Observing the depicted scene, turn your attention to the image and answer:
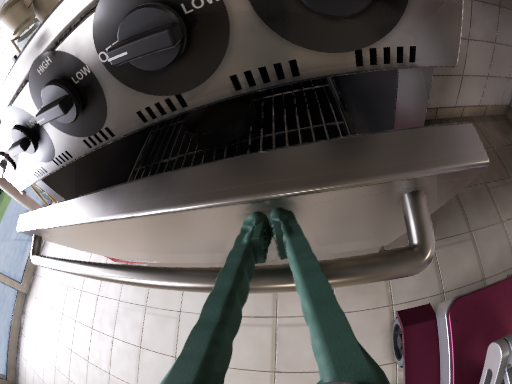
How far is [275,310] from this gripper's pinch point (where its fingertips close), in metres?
0.682

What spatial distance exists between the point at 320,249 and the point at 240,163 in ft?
0.938

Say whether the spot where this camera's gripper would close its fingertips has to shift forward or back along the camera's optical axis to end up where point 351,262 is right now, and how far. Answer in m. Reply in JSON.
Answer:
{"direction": "back", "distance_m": 0.027}

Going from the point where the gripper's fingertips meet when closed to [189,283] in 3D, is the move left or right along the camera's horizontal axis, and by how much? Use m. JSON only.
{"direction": "left", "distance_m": 0.065}

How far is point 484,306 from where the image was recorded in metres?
0.302

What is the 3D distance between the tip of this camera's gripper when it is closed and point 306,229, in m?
0.077

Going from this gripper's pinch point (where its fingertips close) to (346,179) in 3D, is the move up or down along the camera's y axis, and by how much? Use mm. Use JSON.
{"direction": "up", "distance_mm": 33}

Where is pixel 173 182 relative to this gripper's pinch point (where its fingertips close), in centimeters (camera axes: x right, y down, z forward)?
(-7.7, -3.3, 0.7)

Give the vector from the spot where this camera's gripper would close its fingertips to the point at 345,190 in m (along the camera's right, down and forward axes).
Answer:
(0.046, -0.027, -0.032)

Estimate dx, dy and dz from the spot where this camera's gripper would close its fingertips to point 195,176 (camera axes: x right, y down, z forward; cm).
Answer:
(-5.7, -3.8, 0.2)

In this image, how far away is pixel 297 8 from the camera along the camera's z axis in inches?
4.60

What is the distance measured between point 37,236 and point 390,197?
22.42 inches

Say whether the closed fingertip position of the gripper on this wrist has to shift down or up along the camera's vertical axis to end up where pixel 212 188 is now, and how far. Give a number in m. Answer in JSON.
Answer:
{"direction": "up", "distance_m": 0.028}

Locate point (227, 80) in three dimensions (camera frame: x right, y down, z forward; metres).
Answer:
(-0.023, -0.089, 0.170)

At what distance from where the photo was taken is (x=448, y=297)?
0.534 m

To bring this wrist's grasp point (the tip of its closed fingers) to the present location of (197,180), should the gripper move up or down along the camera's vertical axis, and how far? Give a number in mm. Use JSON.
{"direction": "up", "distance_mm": 34}

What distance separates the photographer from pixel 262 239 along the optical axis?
0.455ft

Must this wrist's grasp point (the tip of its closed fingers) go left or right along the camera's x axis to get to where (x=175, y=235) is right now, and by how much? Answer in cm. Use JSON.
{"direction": "left", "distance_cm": 10.2}

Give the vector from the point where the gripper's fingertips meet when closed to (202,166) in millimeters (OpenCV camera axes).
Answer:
(-52, -45, 3)

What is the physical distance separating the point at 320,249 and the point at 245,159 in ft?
0.938
